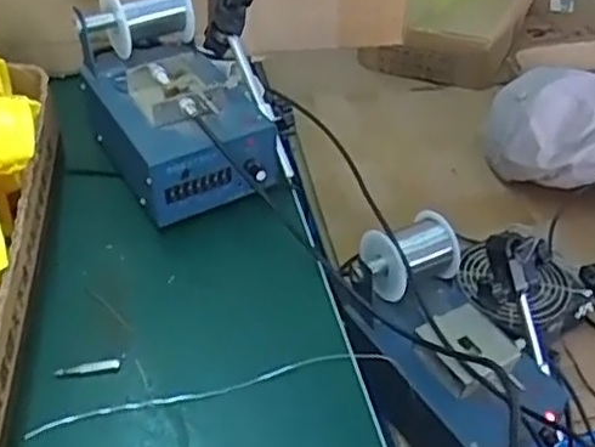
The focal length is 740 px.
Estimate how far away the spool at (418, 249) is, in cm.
68.0
